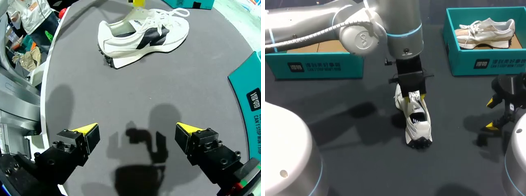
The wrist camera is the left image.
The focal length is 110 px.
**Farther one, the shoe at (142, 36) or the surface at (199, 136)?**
The shoe at (142, 36) is further away.

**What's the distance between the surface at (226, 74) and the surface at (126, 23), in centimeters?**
~33.8 cm

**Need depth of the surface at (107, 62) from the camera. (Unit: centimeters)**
29.0 cm.

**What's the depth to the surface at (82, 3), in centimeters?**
Approximately 52.6 cm.

